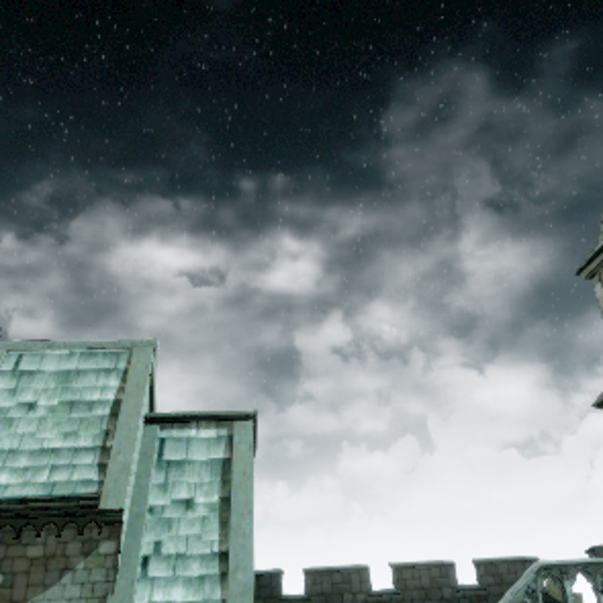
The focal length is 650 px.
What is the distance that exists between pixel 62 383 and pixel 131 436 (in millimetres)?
3371

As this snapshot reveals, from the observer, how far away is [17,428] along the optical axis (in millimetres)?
20587

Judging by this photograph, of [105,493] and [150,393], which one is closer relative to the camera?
[105,493]

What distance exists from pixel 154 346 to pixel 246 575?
7.92 meters

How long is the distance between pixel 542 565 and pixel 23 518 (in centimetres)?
1447

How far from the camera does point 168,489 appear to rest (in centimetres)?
2089

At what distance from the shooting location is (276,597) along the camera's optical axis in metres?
25.0

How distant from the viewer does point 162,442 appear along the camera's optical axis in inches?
866

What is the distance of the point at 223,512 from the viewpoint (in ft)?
67.1

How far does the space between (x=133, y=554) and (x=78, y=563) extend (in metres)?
1.41

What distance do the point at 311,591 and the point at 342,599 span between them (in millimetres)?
1120

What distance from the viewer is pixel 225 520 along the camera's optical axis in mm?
20256

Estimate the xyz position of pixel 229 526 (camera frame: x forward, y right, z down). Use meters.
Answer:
(19.91, -2.00, 6.17)

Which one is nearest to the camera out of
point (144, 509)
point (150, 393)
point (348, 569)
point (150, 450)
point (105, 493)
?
point (105, 493)

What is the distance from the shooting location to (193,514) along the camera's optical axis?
20.4 metres

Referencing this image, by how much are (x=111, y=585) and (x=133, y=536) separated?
138 centimetres

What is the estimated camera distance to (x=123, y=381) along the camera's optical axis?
22.0m

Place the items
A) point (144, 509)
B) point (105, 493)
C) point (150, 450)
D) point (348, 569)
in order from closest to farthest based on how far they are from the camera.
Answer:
point (105, 493), point (144, 509), point (150, 450), point (348, 569)

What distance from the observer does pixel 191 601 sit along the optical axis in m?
18.5

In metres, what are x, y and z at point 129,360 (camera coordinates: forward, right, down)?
(22.59, -5.70, 1.78)

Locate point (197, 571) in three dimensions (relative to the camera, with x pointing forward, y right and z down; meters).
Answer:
(19.11, -2.77, 7.05)

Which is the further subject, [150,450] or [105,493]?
[150,450]

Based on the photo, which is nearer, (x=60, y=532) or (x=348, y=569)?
(x=60, y=532)
